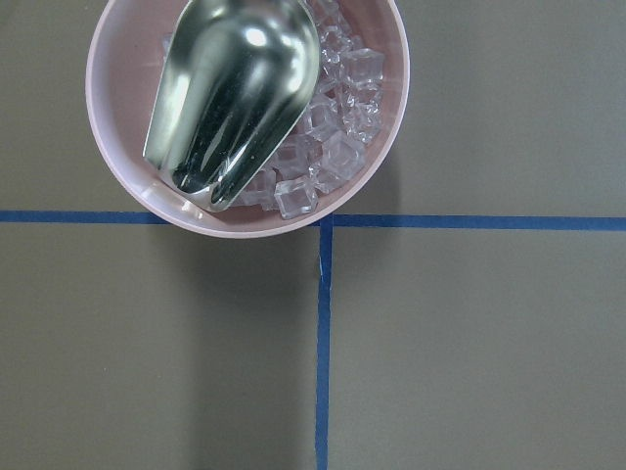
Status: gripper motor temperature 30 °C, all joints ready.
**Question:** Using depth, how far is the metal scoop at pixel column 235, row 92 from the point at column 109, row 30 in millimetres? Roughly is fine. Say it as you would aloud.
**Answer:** Ninety-one millimetres

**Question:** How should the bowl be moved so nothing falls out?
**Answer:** keep it level and lift it slowly

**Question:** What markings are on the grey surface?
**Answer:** straight blue lines

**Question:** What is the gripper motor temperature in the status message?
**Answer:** The gripper motor temperature is 30 °C.

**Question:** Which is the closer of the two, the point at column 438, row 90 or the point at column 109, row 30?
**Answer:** The point at column 109, row 30

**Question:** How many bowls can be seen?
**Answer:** There is one bowl.

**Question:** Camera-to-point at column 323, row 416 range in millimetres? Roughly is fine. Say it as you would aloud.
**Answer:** Three hundred fifty-one millimetres

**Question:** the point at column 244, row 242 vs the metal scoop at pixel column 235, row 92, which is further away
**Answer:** The point at column 244, row 242

